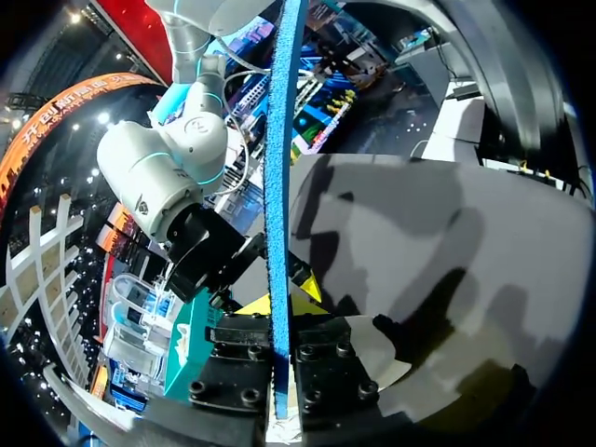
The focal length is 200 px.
If you measured from the camera, how much farther would the point at (135, 237) be than the insole at (279, 167)? Reply in plain English. Answer: Just about 436.7 centimeters.
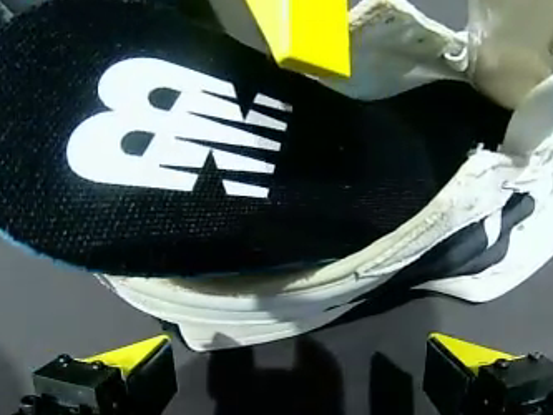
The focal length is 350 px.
If you measured from the camera, how much farther would the point at (500, 269) be than the shoe at (492, 190)? Reply in plain English. Answer: Just about 5.8 centimeters.
